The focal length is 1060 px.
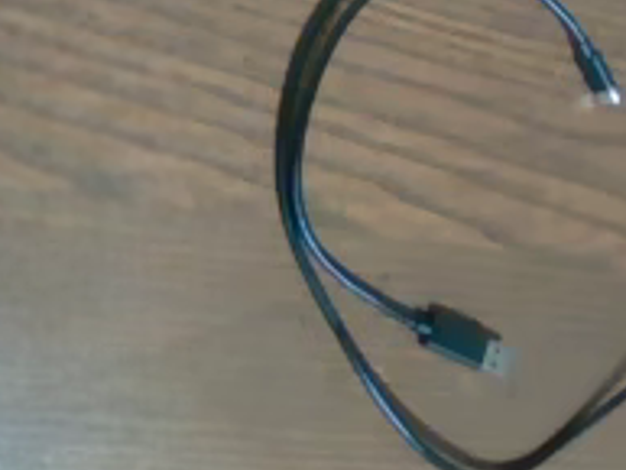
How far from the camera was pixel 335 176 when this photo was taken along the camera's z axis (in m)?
0.413

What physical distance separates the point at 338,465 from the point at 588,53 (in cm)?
20.7

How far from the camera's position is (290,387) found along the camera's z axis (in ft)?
1.329

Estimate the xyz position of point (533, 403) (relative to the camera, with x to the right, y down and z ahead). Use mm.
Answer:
(91, 71, 458)

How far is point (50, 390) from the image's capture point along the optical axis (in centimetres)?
36.1

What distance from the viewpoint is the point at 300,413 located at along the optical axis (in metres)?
0.407

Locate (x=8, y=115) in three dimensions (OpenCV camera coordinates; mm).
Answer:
(-105, -41, 353)

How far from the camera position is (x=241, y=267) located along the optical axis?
395mm

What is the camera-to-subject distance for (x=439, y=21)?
1.427ft

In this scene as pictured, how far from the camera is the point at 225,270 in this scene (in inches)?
15.41

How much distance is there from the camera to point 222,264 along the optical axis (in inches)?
15.41

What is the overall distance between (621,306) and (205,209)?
0.201 m

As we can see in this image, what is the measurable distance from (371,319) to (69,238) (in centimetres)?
12.6

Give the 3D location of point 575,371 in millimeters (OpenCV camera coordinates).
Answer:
(111, 58, 469)

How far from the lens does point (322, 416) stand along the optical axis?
1.350ft
